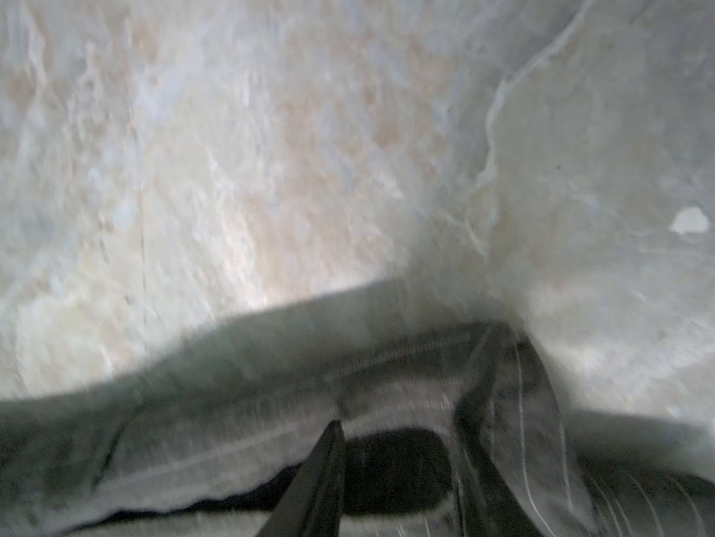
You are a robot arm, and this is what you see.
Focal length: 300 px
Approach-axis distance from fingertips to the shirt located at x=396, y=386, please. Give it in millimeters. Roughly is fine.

9 mm

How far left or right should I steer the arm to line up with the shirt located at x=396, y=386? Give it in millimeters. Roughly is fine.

2 mm to the right

